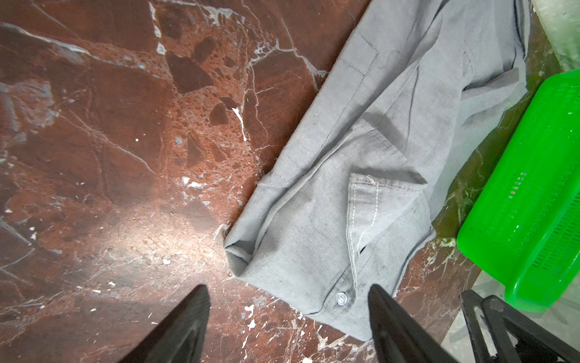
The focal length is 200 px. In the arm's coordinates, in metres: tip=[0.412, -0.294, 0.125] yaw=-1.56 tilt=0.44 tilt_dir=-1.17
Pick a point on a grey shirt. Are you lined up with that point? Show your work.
Grey shirt: at (426, 80)
Going straight down, the gripper lands at: (238, 202)
Offset right in the image ~ 0.193 m
Offset up in the image ~ 0.107 m
Image right, in the arm's axes = (cos(yaw), sin(yaw)) = (cos(-1.56), sin(-1.56)) = (0.011, -1.000)
Image up, in the arm's axes = (-sin(yaw), cos(yaw)) = (1.000, 0.011)
Move = offset right * image right + offset up * image up = 0.193 * (0.011, -1.000) + 0.107 * (1.000, 0.011) = (0.109, -0.192) m
New position = tip + move = (0.412, -0.294) + (0.109, -0.192) = (0.521, -0.486) m
Length of the move = sqrt(0.109**2 + (-0.192)**2) = 0.221 m
Lined up (within 0.02 m)? 0.221 >= 0.02, so no
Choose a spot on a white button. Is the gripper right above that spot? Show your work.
White button: at (341, 296)
Going straight down, the gripper lands at: (238, 202)
Offset right in the image ~ 0.094 m
Offset up in the image ~ -0.100 m
Image right, in the arm's axes = (cos(yaw), sin(yaw)) = (cos(-1.56), sin(-1.56)) = (0.011, -1.000)
Image up, in the arm's axes = (-sin(yaw), cos(yaw)) = (1.000, 0.011)
Move = offset right * image right + offset up * image up = 0.094 * (0.011, -1.000) + (-0.100) * (1.000, 0.011) = (-0.099, -0.095) m
New position = tip + move = (0.412, -0.294) + (-0.099, -0.095) = (0.313, -0.389) m
Length of the move = sqrt((-0.099)**2 + (-0.095)**2) = 0.137 m
Lined up (within 0.02 m)? 0.137 >= 0.02, so no
